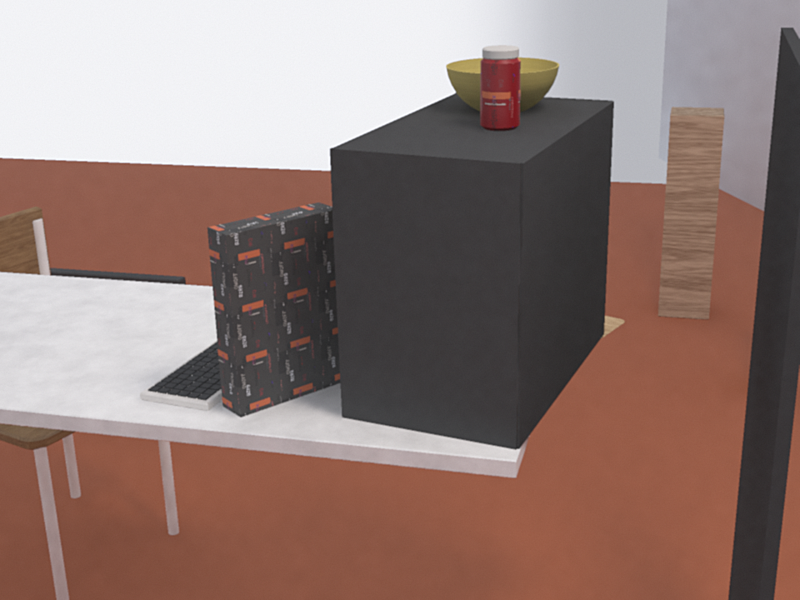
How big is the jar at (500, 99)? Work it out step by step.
Physical size ~ 12.7 cm
Opposite edges: (500, 45), (500, 131)
Size in pixels = 131 - 45 = 86 px
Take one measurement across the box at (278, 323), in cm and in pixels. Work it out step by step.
Physical size ~ 31.1 cm
Opposite edges: (269, 213), (285, 402)
Size in pixels = sqrt((285 - 269)**2 + (402 - 213)**2) = 190 px
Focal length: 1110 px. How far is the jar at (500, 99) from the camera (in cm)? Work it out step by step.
Distance = focal length * physical size / size in pixels = 1110 * 12.7 / 86 = 163.9 cm
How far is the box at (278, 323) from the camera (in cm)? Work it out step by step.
Distance = focal length * physical size / size in pixels = 1110 * 31.1 / 190 = 181.7 cm
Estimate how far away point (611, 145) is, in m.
1.93
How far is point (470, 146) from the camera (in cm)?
160.0
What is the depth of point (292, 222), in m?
1.73
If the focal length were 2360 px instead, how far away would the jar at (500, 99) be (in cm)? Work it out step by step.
Distance = focal length * physical size / size in pixels = 2360 * 12.7 / 86 = 348.5 cm
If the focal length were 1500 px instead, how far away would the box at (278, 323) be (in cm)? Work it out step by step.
Distance = focal length * physical size / size in pixels = 1500 * 31.1 / 190 = 245.5 cm
